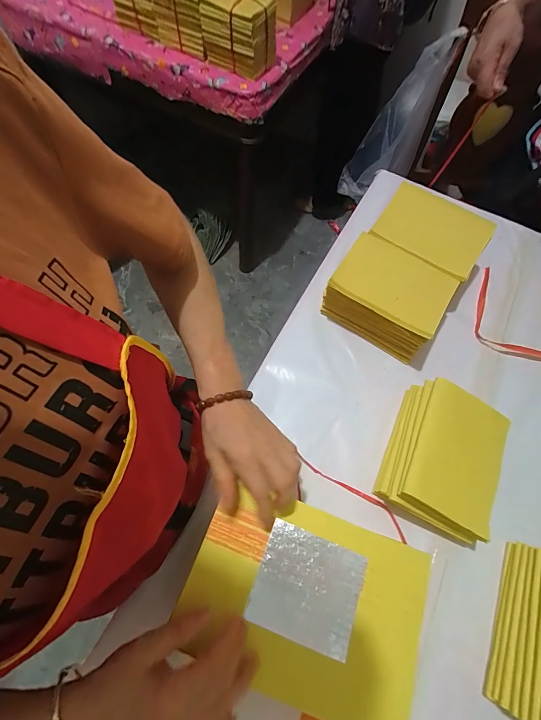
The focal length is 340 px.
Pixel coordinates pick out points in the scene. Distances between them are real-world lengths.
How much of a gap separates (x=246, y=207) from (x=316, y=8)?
2.247ft

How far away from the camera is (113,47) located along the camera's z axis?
3.465 ft

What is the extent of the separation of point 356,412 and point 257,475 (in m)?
0.224

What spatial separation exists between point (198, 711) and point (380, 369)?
0.431m

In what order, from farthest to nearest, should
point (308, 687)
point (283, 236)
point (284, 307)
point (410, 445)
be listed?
point (283, 236), point (284, 307), point (410, 445), point (308, 687)

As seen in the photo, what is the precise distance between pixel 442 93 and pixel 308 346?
1.193m

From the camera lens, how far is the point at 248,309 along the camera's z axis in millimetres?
1651

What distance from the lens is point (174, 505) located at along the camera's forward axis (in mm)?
302

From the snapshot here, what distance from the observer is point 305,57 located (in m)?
1.074

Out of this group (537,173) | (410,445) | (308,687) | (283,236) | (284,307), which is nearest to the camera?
(308,687)

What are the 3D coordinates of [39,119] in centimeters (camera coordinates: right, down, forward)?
(-12.4, -12.9, 18.0)

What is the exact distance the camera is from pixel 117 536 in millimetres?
220

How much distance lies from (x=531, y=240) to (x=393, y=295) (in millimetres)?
413

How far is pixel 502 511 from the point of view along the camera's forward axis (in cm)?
51.0

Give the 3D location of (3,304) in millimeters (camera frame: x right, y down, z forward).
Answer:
(-122, -25, 154)

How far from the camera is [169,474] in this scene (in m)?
0.287

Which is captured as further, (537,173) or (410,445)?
(537,173)

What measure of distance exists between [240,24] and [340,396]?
1.001 m

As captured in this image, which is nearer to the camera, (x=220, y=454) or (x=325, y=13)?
(x=220, y=454)

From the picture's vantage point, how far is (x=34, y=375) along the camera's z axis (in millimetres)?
168

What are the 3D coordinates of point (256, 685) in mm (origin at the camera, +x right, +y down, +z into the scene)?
(-13, 290, 300)

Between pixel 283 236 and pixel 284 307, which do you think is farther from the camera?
pixel 283 236

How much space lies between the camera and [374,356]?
53.2 cm
